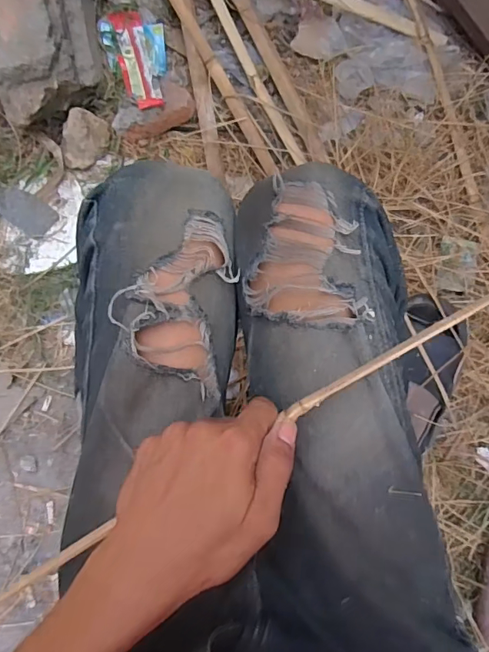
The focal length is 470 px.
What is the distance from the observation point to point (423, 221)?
2.548 feet

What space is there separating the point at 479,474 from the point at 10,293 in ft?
2.664

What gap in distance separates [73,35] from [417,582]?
876mm

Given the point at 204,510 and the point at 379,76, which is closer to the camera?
the point at 204,510

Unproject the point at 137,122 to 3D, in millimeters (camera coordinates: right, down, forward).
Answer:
(-182, -347, 812)

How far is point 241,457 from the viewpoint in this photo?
285 millimetres

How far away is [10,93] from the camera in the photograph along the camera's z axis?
73.6 cm

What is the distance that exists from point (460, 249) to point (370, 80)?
1.116 feet

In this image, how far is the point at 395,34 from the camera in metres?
0.847

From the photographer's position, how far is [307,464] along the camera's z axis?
0.357m

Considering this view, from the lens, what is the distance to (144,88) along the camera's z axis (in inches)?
32.20

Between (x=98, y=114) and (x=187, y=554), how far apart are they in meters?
0.772

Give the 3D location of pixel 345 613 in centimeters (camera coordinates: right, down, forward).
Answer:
(7.8, 22.1, 36.4)

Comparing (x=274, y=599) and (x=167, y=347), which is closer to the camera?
(x=167, y=347)

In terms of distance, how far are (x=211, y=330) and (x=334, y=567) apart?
0.674ft

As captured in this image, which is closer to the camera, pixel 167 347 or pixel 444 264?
pixel 167 347

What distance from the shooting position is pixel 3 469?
0.783 m

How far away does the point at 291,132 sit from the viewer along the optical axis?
816 mm

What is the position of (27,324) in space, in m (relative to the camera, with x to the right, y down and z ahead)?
(-0.360, -0.003, 0.805)

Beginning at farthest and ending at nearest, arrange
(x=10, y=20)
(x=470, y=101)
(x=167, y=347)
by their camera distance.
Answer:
(x=470, y=101)
(x=10, y=20)
(x=167, y=347)

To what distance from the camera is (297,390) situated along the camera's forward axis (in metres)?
0.349

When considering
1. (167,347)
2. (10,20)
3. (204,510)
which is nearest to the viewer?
(204,510)

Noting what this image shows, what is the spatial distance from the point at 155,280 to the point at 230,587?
0.274 m
